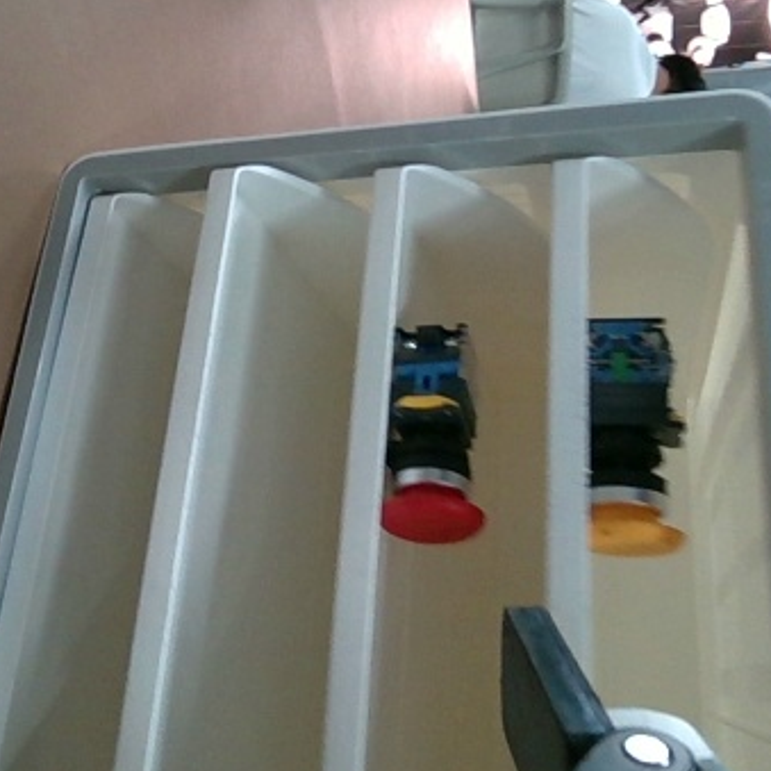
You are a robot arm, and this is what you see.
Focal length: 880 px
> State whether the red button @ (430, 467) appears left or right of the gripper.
Right.
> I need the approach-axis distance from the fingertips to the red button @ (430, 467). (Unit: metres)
About 0.148 metres.
